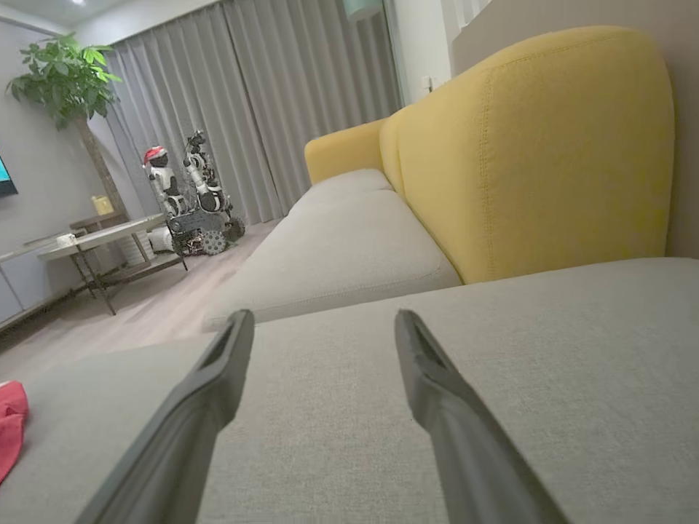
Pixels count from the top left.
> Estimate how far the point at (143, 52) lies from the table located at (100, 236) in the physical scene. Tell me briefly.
2.5 meters
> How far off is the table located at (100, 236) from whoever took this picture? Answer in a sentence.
I'd estimate 2.0 meters.
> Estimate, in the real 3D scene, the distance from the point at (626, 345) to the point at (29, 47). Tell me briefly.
Around 4.0 meters.
